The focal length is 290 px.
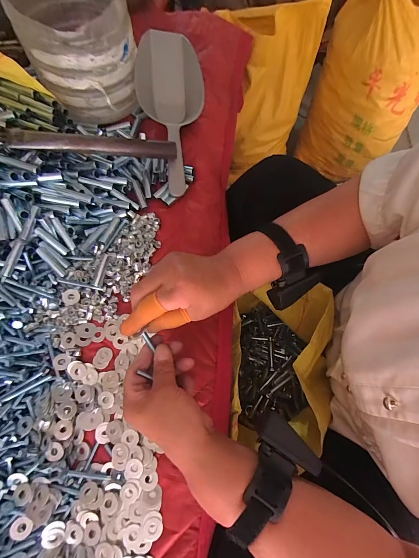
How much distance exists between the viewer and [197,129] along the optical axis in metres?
0.503

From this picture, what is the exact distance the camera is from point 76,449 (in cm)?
35.5

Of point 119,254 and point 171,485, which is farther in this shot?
point 119,254

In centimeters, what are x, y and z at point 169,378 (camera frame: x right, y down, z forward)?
(-4.0, 10.4, 29.5)

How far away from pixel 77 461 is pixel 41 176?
37.2 centimetres

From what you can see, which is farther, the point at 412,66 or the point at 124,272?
the point at 412,66

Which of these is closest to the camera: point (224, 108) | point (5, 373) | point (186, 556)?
point (186, 556)

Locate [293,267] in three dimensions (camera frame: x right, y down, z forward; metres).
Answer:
(0.100, -0.012, 0.327)

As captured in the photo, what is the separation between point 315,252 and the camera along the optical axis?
340mm

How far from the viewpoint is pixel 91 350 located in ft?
1.293

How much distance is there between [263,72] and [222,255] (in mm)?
577

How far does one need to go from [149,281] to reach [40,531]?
300 mm

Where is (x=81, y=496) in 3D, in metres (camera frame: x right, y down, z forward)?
(-0.146, 0.252, 0.330)

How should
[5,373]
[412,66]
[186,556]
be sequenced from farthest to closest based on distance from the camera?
1. [412,66]
2. [5,373]
3. [186,556]

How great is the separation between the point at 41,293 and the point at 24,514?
25.5cm

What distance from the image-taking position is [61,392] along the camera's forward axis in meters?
0.373

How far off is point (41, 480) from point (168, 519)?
0.152 meters

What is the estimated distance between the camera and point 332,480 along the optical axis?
283mm

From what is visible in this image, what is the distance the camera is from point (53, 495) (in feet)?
1.078

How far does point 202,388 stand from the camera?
35.8cm

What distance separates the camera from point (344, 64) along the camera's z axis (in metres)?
0.694

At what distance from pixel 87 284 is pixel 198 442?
27.2 centimetres
